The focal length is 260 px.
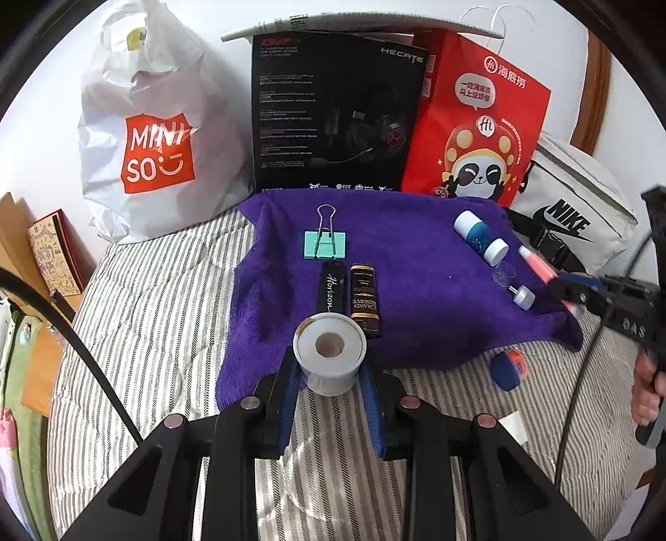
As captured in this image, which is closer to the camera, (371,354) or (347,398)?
(371,354)

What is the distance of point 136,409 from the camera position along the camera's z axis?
14.3 cm

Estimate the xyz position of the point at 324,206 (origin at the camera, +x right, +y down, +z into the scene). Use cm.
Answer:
(-0.6, -9.8, 29.1)

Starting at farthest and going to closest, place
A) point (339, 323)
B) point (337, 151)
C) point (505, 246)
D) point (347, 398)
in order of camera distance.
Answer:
point (337, 151), point (505, 246), point (347, 398), point (339, 323)

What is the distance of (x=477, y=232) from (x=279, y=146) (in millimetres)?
268

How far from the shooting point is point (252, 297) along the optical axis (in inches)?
7.10

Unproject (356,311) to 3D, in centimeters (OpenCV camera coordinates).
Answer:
(2.2, 1.9, 20.6)

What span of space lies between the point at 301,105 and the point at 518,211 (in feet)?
1.352

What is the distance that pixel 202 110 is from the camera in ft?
0.563

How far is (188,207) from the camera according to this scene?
254mm

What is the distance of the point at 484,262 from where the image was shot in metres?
0.280

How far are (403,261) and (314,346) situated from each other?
192 mm

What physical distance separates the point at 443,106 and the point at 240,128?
0.833ft

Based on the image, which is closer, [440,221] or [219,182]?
[219,182]

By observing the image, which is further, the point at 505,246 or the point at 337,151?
the point at 337,151

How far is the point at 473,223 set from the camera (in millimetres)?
281

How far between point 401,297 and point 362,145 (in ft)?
0.664

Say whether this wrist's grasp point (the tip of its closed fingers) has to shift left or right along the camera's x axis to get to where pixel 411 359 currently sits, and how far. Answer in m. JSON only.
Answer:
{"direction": "right", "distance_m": 0.062}

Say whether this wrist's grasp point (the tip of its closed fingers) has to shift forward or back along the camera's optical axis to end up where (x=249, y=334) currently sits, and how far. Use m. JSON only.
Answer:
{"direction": "forward", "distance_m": 0.029}

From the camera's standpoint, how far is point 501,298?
9.55 inches

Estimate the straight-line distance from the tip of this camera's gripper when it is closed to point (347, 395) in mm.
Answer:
63

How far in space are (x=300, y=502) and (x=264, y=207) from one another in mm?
269

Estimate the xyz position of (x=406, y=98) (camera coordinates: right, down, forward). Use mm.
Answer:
(96, -237, 243)

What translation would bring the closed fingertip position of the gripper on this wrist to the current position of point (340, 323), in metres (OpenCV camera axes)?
(0.005, -0.020, -0.023)

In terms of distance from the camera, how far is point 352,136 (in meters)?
0.280

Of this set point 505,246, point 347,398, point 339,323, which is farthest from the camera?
point 505,246

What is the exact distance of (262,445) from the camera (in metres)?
0.065
